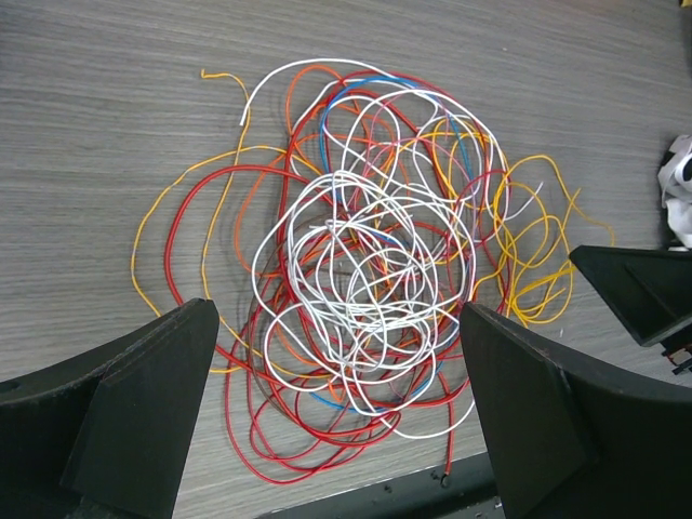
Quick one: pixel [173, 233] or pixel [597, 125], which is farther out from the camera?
Pixel [597, 125].
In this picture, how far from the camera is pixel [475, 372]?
13.4 centimetres.
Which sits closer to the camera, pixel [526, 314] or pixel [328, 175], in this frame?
Pixel [328, 175].
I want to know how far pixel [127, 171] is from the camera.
25.9 centimetres.
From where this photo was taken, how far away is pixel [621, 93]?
47.1 centimetres.
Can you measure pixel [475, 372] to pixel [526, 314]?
29.5 centimetres.
